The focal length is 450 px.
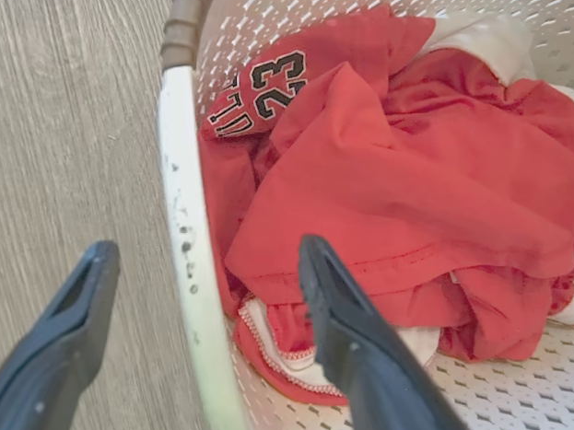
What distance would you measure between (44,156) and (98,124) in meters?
0.039

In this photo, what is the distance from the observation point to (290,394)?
0.242 m

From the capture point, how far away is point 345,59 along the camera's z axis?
235 mm

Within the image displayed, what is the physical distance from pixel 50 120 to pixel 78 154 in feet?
0.093

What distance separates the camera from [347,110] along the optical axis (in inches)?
8.33

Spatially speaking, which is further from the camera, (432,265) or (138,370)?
(138,370)

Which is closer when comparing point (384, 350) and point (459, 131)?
point (384, 350)

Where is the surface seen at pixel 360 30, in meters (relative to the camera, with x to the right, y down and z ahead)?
(0.037, -0.094, 0.230)

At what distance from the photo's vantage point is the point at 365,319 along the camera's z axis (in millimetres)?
82

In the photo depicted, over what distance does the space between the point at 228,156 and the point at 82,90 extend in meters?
0.115

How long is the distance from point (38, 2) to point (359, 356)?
0.303 meters

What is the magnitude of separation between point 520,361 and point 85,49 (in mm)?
320

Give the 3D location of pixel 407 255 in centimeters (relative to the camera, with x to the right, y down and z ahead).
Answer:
(6.0, 2.0, 24.0)

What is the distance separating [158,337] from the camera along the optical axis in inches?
11.06

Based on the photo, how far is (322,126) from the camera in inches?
8.34

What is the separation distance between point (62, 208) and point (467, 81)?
0.840ft

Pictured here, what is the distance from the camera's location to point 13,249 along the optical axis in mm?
254

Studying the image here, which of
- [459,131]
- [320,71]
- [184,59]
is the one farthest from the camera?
[459,131]

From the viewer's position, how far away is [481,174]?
26.2 cm

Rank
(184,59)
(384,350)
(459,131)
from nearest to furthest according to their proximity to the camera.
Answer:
1. (384,350)
2. (184,59)
3. (459,131)

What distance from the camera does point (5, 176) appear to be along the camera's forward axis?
0.837 feet

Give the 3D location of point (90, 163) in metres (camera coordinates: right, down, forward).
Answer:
(-0.125, -0.033, 0.272)
